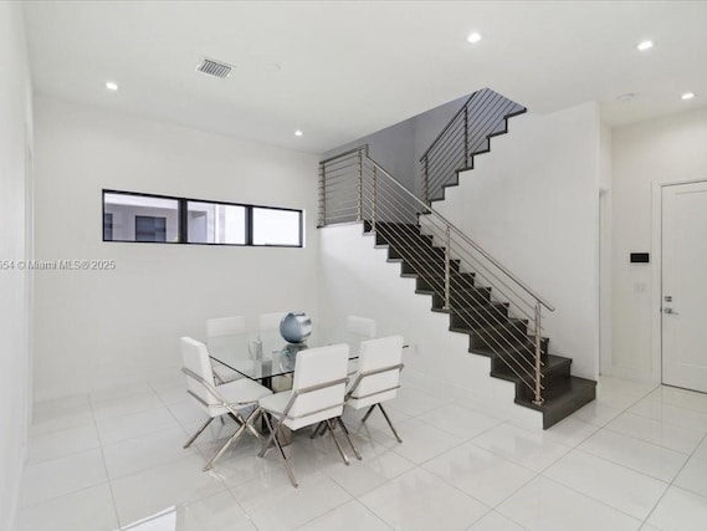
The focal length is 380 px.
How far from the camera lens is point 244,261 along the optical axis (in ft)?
17.8

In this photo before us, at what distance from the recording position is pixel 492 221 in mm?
5012

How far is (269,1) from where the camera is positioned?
2.55 metres

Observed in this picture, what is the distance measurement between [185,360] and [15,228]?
52.8 inches

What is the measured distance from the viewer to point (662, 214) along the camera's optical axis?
14.6ft

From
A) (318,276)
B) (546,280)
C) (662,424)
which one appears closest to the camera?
(662,424)

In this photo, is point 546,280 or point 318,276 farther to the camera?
point 318,276

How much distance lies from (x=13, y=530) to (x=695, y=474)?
4.23 meters

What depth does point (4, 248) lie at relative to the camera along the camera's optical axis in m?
1.67

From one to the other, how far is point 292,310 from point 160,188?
2.51 m

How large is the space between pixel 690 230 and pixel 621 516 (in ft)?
11.6

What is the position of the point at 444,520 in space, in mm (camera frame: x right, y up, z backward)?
(515, -1445, -2169)

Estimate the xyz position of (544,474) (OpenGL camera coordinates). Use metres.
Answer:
(1.32, -1.44, -2.63)

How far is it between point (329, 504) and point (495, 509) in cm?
98

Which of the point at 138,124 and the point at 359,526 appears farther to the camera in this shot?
the point at 138,124

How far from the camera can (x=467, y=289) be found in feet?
16.3

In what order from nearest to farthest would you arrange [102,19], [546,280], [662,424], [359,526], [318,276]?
[359,526]
[102,19]
[662,424]
[546,280]
[318,276]

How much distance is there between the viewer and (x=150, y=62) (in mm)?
3303

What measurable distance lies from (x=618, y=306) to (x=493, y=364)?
219 centimetres

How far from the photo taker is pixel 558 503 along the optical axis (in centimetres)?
233

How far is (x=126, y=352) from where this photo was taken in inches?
175

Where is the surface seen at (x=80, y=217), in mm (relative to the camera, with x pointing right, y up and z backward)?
(-2983, 528, -4182)
